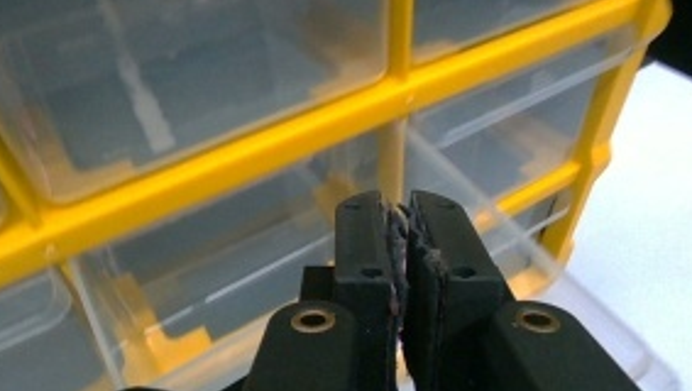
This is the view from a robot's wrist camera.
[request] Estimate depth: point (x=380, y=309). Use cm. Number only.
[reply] 8
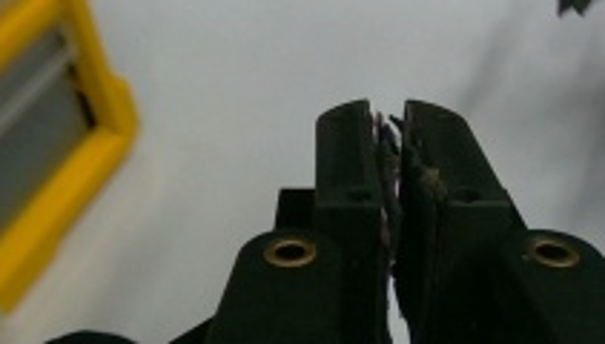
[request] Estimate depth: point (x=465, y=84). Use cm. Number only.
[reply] 38
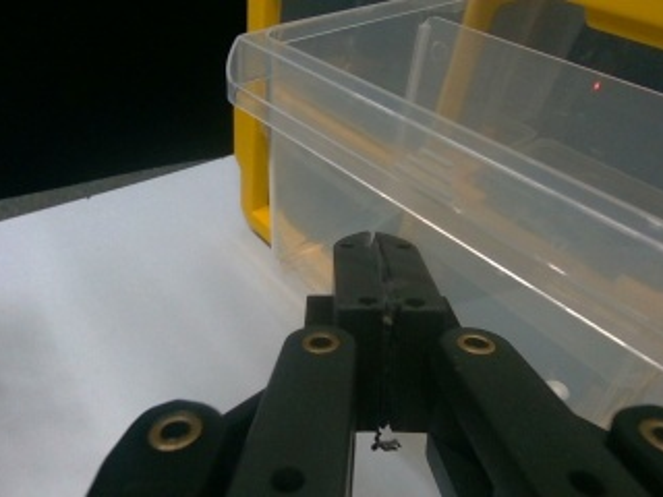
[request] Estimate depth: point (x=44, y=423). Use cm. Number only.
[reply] 22
